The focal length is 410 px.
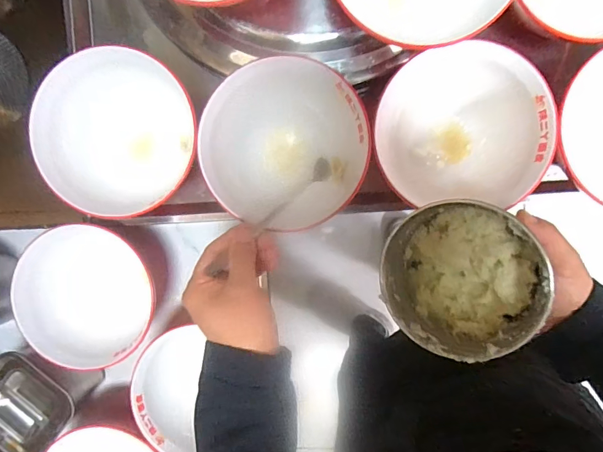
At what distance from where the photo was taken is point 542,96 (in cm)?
39.8

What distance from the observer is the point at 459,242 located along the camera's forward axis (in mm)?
353

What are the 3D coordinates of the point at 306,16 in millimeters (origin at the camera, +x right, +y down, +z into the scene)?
(6, -232, 455)

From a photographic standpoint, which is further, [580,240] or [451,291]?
[580,240]

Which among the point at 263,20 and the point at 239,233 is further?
the point at 263,20

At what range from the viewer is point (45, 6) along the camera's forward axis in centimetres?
51.6

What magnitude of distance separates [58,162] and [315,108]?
282 millimetres

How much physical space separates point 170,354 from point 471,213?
39.7 centimetres

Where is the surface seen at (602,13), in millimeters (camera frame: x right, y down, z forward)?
(332, -235, 453)

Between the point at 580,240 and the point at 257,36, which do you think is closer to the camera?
the point at 257,36

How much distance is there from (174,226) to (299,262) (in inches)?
26.47

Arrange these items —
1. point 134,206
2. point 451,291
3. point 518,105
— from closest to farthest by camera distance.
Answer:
point 451,291 → point 518,105 → point 134,206

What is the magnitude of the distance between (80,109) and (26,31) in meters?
0.180

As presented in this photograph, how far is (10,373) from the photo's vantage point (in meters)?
0.512

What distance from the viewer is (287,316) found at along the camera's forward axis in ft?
4.211

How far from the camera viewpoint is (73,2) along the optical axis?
48.3cm

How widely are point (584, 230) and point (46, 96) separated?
2003mm

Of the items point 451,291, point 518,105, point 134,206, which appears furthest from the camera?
point 134,206

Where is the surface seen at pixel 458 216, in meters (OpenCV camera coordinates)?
(0.132, -0.008, 0.345)

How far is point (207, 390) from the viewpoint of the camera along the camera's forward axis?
0.334m

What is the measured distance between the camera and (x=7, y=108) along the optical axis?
492 millimetres

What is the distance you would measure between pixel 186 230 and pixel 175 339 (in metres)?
0.154

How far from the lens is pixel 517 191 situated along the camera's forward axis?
15.80 inches
